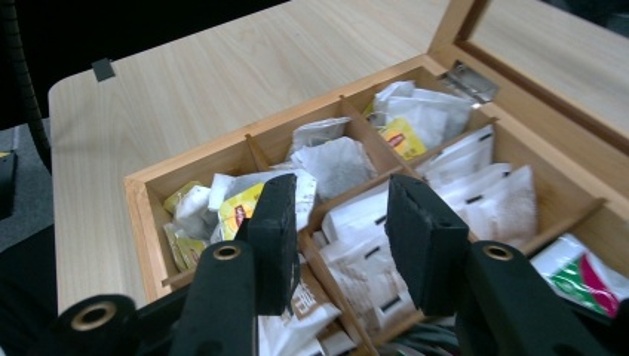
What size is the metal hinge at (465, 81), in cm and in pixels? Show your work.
True span: about 3.6 cm
Endpoints: (449, 71), (491, 99)
Span in pixels = sqrt((491 - 449)^2 + (99 - 71)^2) = 50 px
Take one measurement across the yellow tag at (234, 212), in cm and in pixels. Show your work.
True span: about 2.9 cm
Endpoints: (221, 229), (257, 184)
Span in pixels = sqrt((257 - 221)^2 + (229 - 184)^2) = 58 px
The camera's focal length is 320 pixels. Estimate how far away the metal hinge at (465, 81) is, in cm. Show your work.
Depth = focal length * true span / span in pixels = 320 * 3.6 / 50 = 23.0 cm
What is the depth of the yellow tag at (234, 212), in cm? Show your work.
Depth = focal length * true span / span in pixels = 320 * 2.9 / 58 = 16.0 cm
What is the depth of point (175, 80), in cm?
37.3
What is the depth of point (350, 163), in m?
0.201
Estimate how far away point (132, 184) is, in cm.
19.1
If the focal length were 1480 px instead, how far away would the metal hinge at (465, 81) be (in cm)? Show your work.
Depth = focal length * true span / span in pixels = 1480 * 3.6 / 50 = 106.6 cm
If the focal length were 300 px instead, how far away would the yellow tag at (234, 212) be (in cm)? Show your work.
Depth = focal length * true span / span in pixels = 300 * 2.9 / 58 = 15.0 cm
